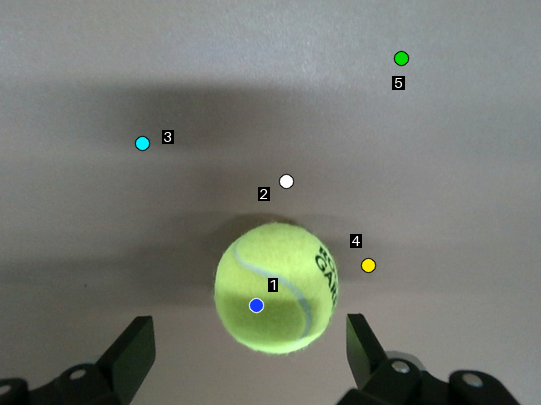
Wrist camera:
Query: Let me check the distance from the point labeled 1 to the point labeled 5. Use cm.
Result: ~14.3 cm
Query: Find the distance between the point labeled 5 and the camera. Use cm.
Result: About 16.7 cm.
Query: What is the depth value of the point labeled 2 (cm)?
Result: The depth is 18.7 cm.
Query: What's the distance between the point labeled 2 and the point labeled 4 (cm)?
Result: Approximately 7.6 cm.
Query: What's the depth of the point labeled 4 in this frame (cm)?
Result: 20.7 cm or so.
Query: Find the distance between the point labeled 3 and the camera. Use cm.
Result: The point labeled 3 sits about 17.8 cm away.
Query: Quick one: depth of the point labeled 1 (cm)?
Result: Estimated at 14.9 cm.
